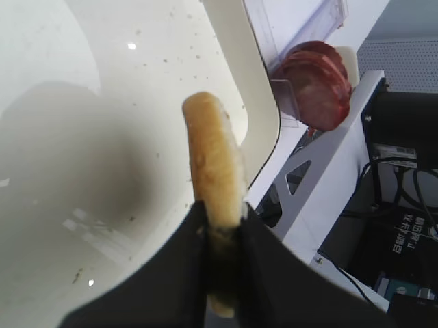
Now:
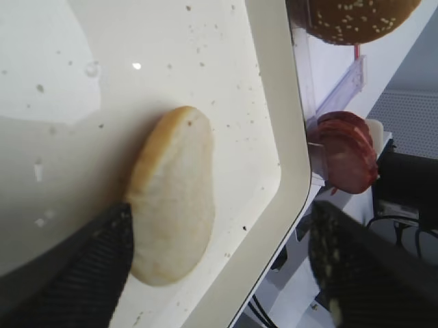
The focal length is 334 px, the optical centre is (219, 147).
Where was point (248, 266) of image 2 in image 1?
hidden
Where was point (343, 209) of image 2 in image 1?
[334, 157]
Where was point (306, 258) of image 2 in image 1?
[301, 210]
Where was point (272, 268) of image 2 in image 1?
[270, 225]
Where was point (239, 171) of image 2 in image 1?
hidden
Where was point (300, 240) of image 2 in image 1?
[293, 193]
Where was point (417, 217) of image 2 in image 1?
[414, 157]
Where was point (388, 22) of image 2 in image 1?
out of view
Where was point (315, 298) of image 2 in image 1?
[318, 251]
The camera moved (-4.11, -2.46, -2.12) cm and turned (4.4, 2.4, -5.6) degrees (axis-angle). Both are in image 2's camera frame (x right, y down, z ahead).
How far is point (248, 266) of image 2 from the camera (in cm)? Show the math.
Match in image 1: hidden, so can't triangulate
Depth ≈ 25.2 cm
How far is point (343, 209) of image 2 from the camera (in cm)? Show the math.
Match in image 1: (334, 157)
Lens distortion: small
Corrected for the turn = (334, 157) rotated by (-4.4, -2.4, 5.6) degrees = (317, 193)
Shift in x = 317 − 343 = -26 px
Pixels from centre = 317 − 219 = 98 px
Depth = (focal length × move right − pixels from centre × move ahead) ÷ shift = (334 × (-4.11) − 98 × (-2.12)) ÷ (-26) = (-1372.74 − (-207.76)) ÷ (-26) = -1164.98 ÷ (-26) = 44.8 cm
